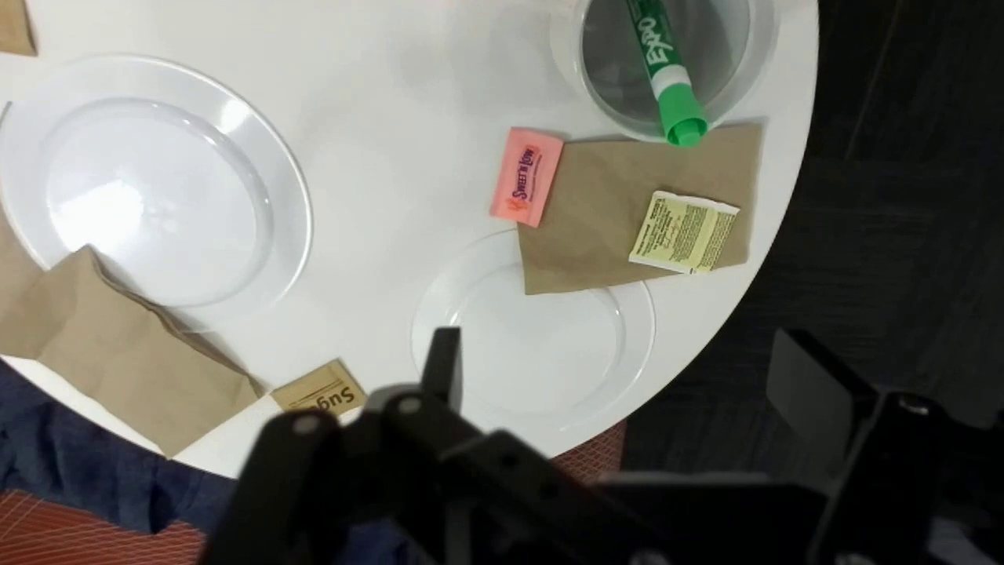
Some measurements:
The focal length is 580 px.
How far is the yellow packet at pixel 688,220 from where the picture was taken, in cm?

40.3

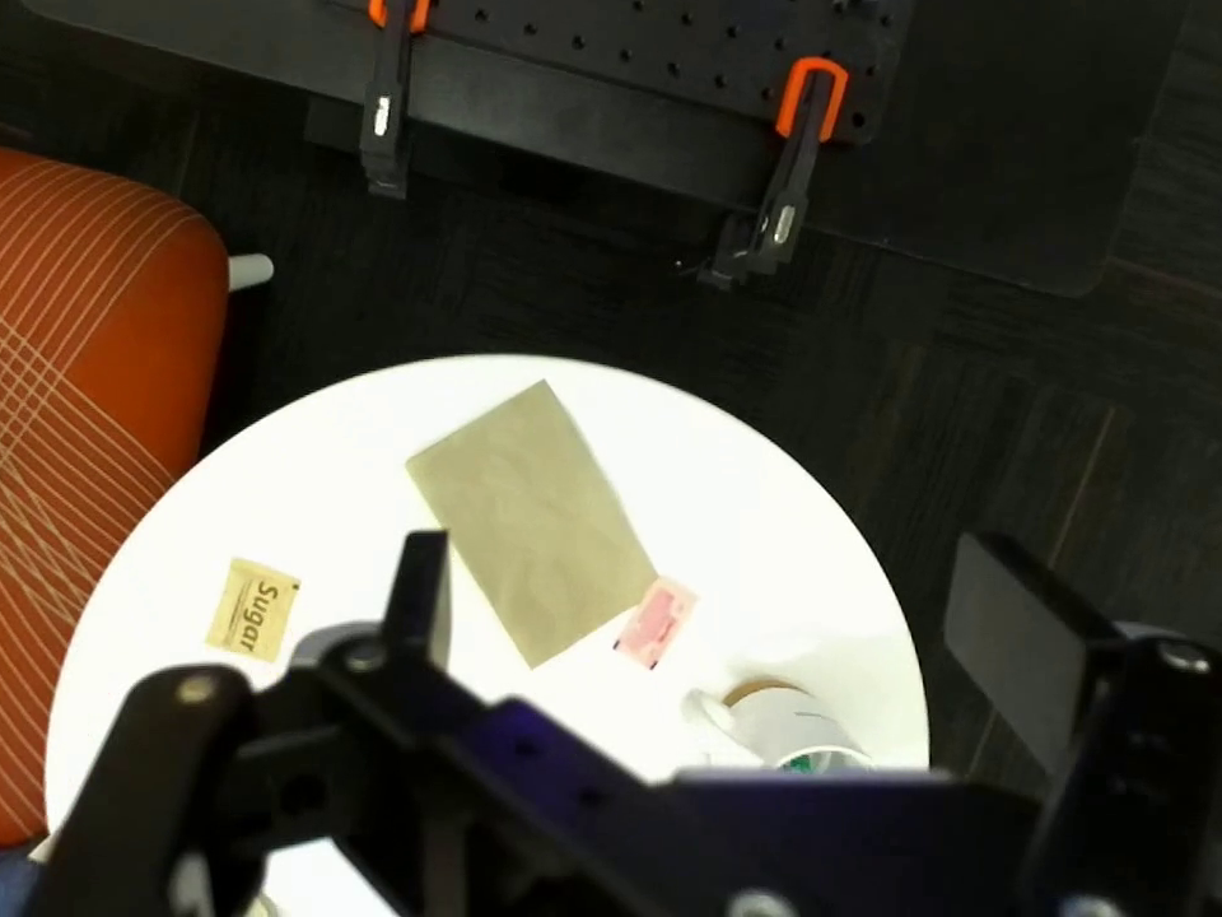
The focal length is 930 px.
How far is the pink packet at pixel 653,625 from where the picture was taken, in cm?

63.3

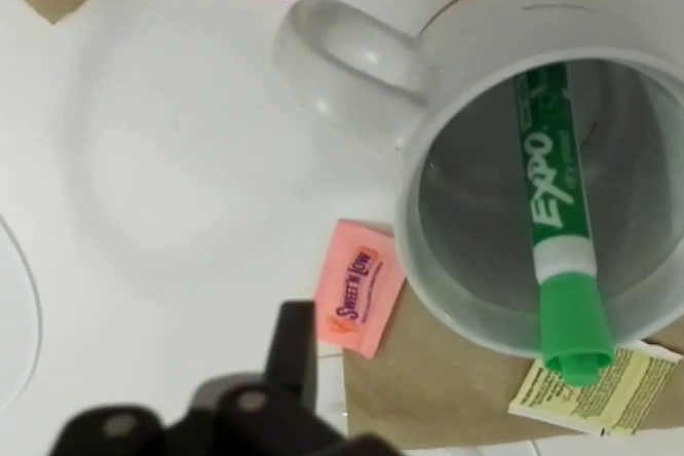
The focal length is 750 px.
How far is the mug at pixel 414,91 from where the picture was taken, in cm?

19.0

